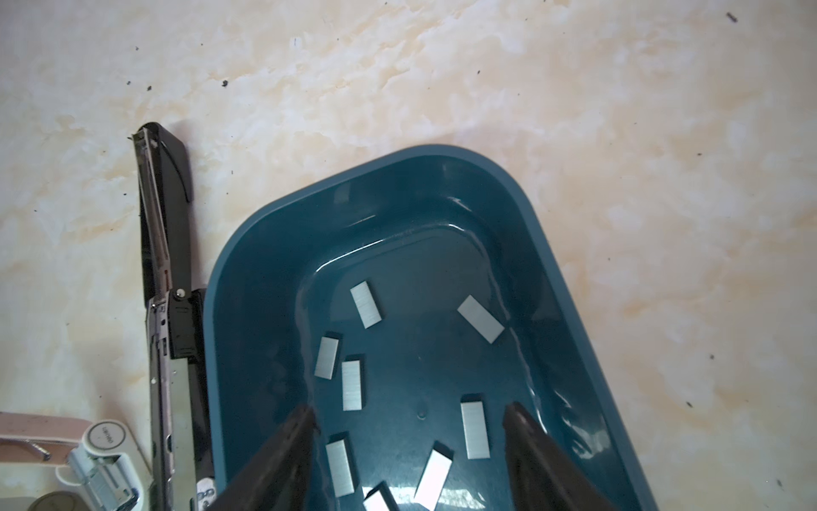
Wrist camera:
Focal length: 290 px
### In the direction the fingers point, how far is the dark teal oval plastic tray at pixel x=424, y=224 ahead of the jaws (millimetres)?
about 118 millimetres

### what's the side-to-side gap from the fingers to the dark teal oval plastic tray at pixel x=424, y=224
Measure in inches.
0.6 inches to the right

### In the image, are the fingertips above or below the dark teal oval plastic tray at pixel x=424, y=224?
below

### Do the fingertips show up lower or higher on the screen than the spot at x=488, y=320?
lower

